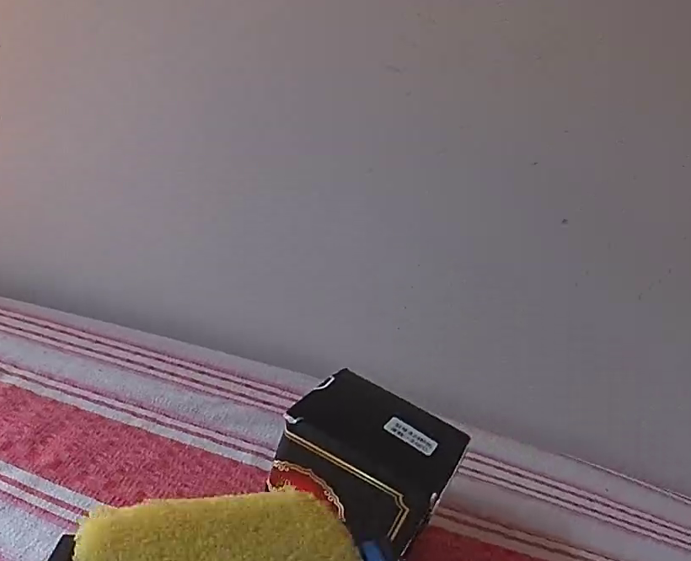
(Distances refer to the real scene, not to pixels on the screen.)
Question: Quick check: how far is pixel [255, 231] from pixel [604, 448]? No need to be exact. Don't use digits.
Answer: twenty-seven centimetres

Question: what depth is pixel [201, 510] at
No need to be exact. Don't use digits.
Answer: ten centimetres

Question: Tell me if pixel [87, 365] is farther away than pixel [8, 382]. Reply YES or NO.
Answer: YES

